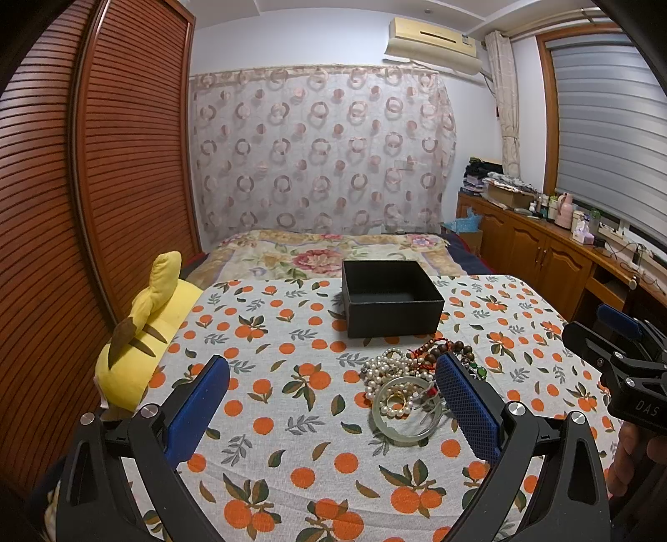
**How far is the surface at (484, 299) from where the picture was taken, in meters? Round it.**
That's 0.42 meters.

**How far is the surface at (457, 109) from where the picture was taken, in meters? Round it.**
That's 1.75 meters.

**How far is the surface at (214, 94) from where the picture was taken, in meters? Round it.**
That's 1.56 meters.

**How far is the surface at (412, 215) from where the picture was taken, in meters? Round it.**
That's 2.20 meters.

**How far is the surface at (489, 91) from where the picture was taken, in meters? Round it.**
That's 1.61 meters.

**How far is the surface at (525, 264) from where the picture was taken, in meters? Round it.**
That's 1.36 meters.

